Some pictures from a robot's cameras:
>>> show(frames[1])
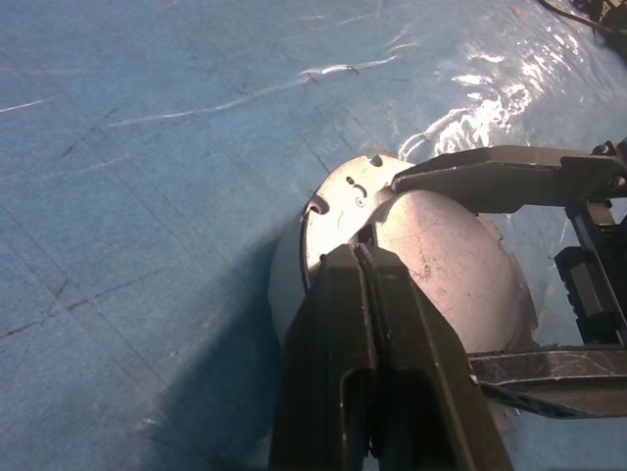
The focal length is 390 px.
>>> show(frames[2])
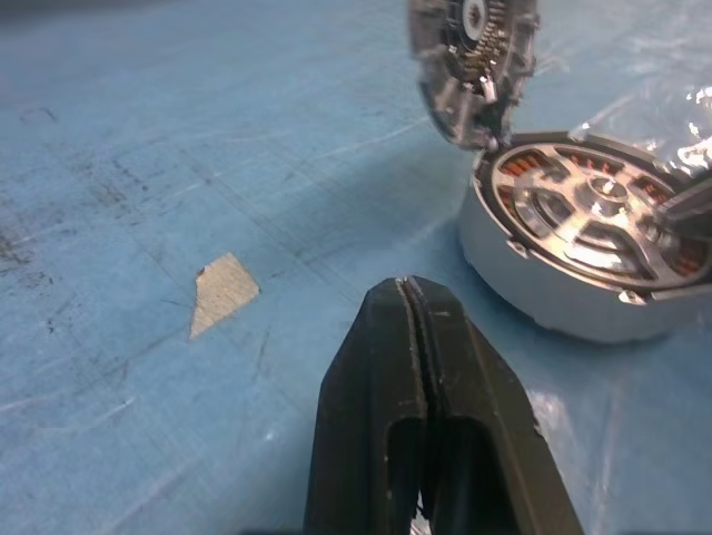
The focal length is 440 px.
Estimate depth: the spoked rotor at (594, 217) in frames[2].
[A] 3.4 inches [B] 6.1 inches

[B] 6.1 inches

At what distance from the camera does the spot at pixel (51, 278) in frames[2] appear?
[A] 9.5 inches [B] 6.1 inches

[B] 6.1 inches

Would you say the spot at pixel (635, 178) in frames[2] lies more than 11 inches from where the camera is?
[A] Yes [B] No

[B] No

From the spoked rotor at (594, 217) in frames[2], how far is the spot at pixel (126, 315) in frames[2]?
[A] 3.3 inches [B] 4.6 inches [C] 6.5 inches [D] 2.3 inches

[C] 6.5 inches

